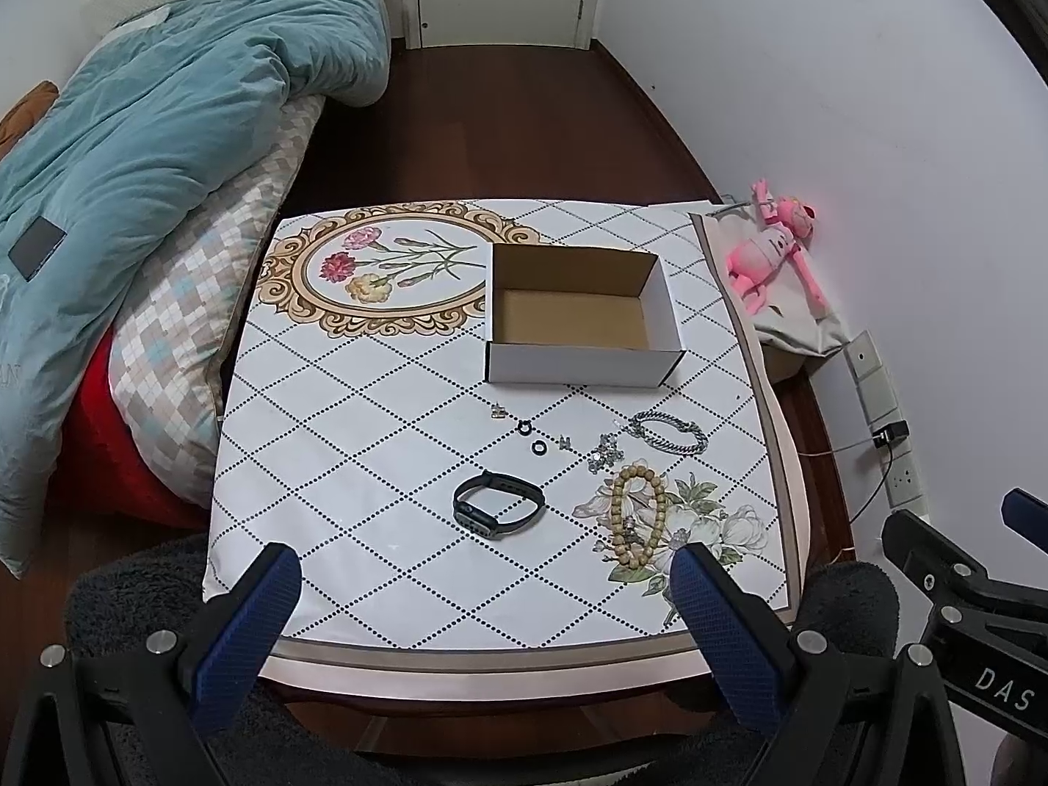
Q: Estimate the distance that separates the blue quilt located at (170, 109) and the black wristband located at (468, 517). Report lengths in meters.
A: About 0.661 meters
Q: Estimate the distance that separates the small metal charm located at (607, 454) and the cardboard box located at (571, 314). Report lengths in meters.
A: About 0.156 meters
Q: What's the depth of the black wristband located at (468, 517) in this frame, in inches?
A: About 14.8 inches
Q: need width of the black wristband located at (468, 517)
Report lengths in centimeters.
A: About 7.1 centimeters
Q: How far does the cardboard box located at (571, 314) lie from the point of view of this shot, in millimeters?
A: About 466 millimeters
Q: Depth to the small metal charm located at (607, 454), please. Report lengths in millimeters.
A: About 407 millimeters
